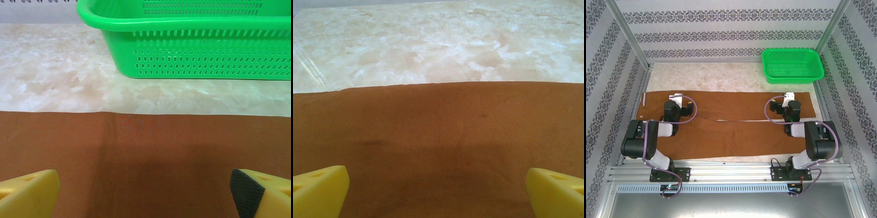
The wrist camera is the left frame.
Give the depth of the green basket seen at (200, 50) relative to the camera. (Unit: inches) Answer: 8.1 inches
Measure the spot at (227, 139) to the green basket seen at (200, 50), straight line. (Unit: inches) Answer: 4.1 inches
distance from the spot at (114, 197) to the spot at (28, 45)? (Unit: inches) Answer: 13.0 inches
